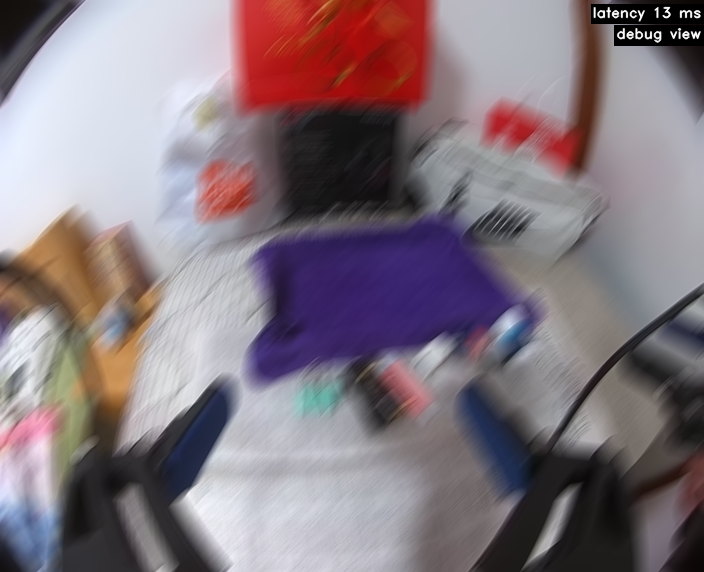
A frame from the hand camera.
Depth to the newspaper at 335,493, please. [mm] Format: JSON {"value_mm": 204}
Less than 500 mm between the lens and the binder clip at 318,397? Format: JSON {"value": true}
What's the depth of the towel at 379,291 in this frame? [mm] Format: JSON {"value_mm": 385}
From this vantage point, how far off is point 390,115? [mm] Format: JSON {"value_mm": 379}
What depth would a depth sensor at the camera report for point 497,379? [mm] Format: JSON {"value_mm": 289}
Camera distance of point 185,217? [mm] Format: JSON {"value_mm": 398}
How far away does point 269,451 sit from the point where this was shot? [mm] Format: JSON {"value_mm": 236}
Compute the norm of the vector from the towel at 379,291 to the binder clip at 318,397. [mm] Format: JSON {"value_mm": 181}
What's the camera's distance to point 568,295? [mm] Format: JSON {"value_mm": 393}
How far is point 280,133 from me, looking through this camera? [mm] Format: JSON {"value_mm": 422}
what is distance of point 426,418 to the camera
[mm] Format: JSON {"value_mm": 257}
